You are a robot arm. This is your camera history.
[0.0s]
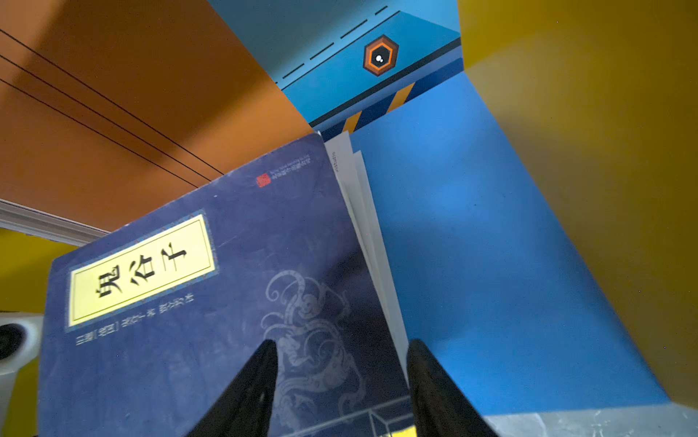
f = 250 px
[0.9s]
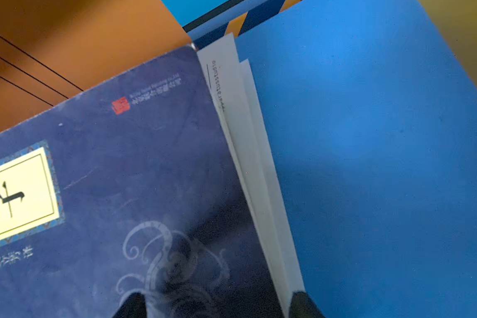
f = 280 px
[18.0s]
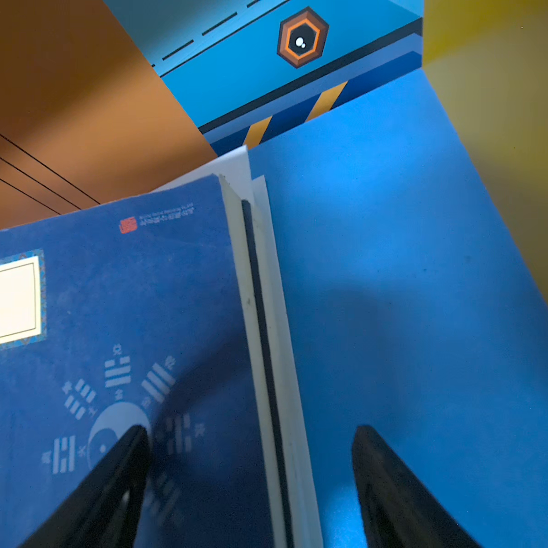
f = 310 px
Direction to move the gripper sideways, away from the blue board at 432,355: left.
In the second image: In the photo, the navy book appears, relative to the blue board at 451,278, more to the left.
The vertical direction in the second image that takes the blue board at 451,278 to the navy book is up.
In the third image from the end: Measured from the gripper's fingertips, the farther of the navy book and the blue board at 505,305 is the blue board.
